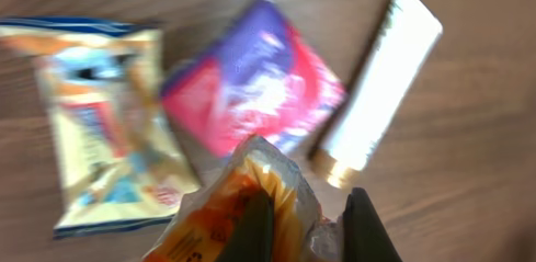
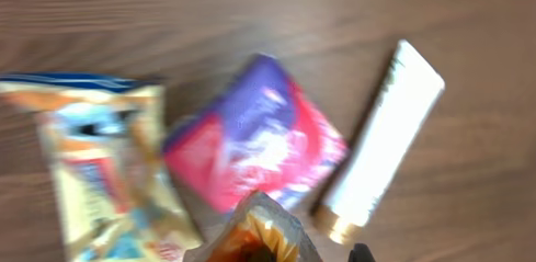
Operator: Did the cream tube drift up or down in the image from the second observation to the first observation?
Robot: Up.
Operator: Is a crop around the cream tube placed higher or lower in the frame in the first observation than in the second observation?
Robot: Higher.
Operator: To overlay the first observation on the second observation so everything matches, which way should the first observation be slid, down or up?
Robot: Down.
